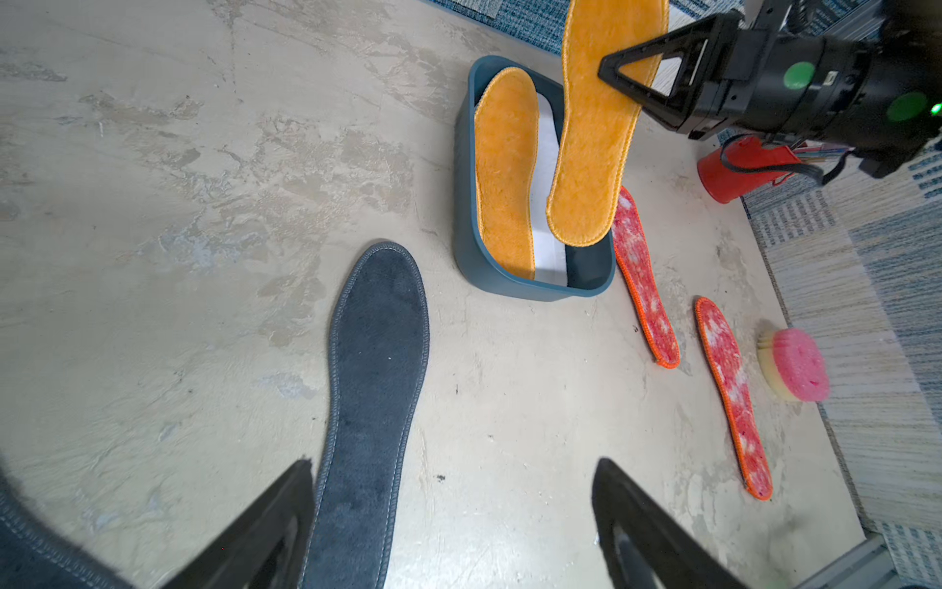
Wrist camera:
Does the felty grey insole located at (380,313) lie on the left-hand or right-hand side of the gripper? left
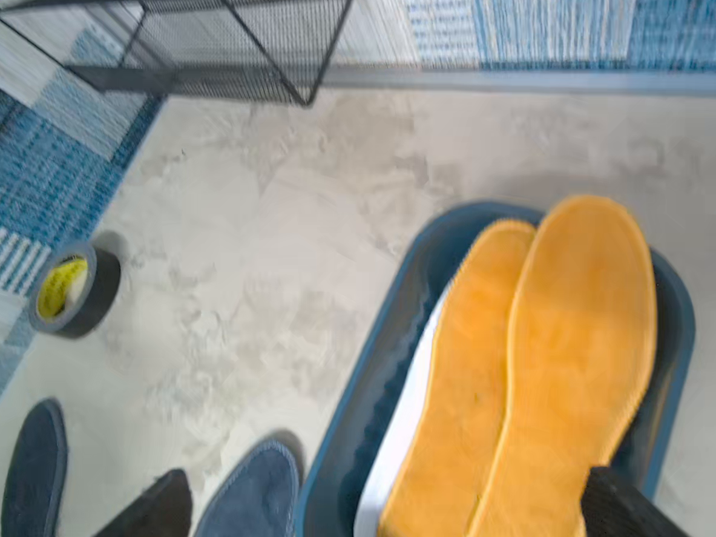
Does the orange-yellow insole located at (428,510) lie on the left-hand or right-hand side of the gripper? right
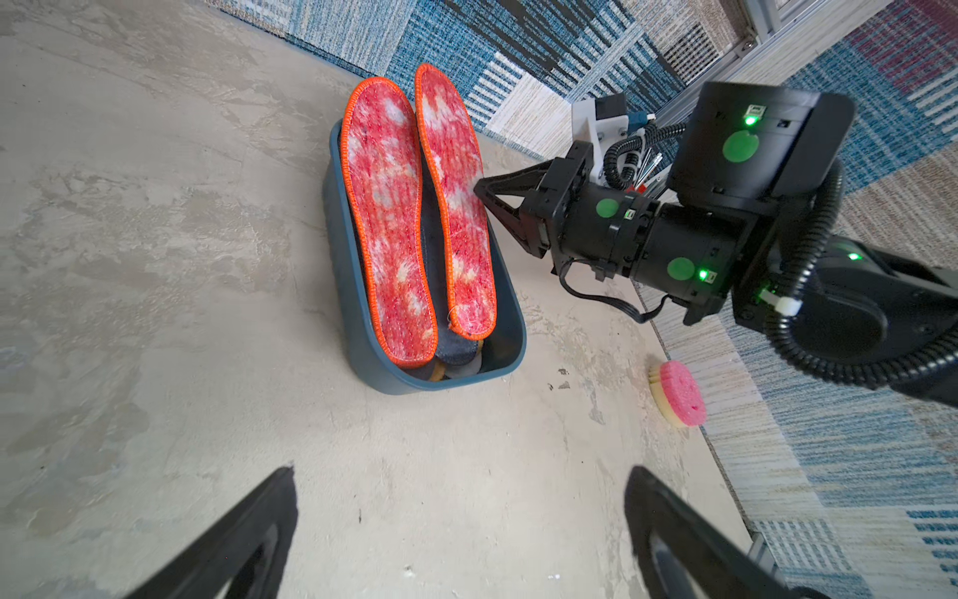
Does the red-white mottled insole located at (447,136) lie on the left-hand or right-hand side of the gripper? left
